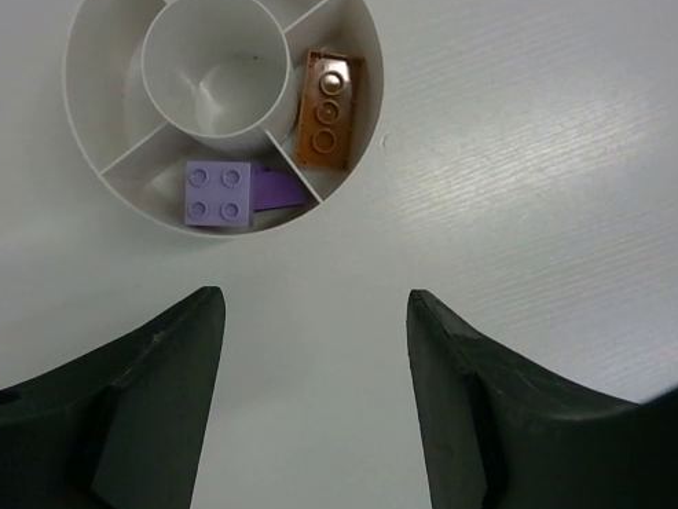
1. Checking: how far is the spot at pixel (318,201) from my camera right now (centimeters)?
The spot at pixel (318,201) sits about 25.0 centimeters away.
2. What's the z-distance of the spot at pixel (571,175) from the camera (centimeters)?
Roughly 34.1 centimeters.
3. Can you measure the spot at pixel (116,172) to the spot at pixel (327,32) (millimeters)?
About 128 millimeters.
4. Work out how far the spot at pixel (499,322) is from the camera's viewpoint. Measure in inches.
The camera is 13.6 inches from the spot at pixel (499,322).
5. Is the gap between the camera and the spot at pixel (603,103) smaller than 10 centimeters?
no
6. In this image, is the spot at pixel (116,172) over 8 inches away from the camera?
yes
